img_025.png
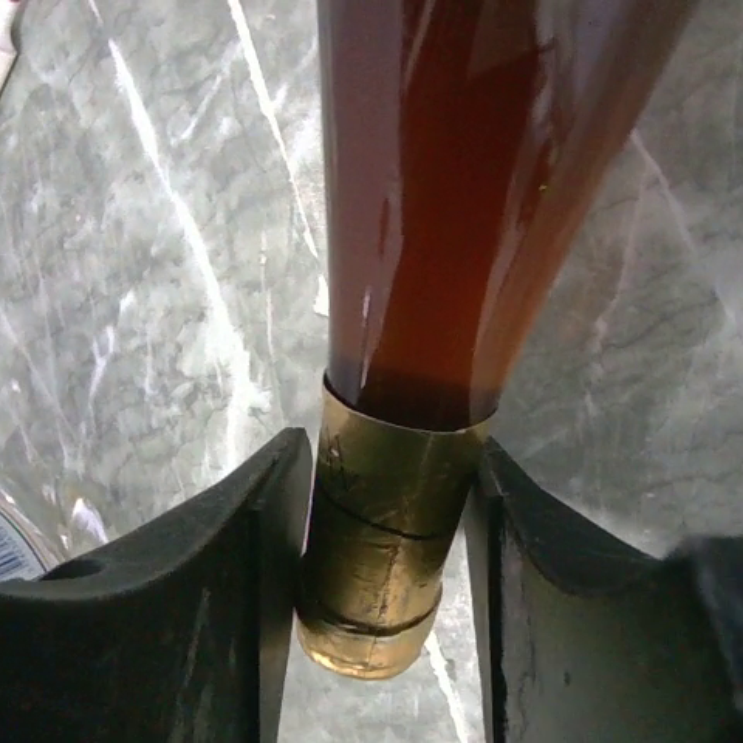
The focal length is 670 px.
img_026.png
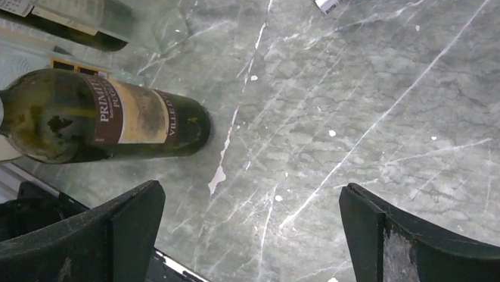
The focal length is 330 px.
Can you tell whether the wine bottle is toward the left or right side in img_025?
Right.

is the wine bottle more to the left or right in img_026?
Left.

